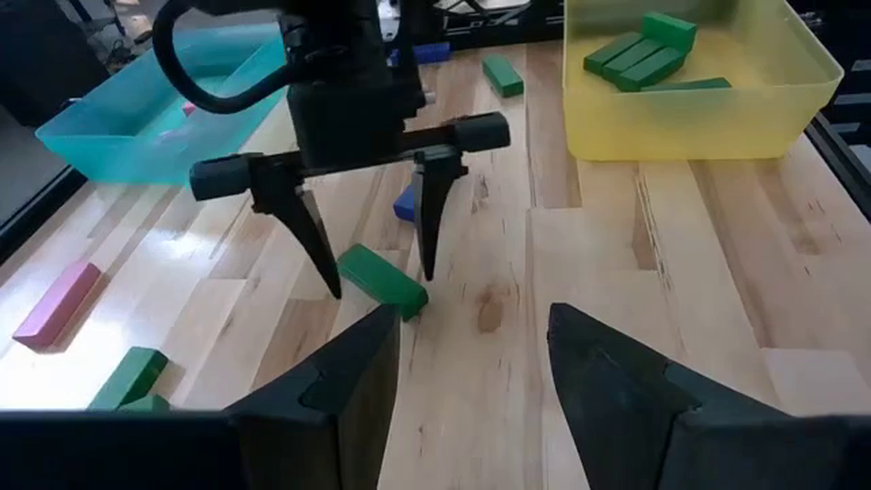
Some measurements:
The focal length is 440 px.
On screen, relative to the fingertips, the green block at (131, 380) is lower.
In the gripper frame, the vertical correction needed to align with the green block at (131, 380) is 12.5 cm down.
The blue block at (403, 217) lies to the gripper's left.
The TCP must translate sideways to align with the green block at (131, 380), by 21.4 cm to the left.
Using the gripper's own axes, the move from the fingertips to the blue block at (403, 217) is 4.0 cm to the left, 4.6 cm down and 25.9 cm forward.
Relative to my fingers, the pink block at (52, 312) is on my left.
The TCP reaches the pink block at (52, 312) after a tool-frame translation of 31.8 cm to the left, 11.0 cm down and 21.1 cm forward.
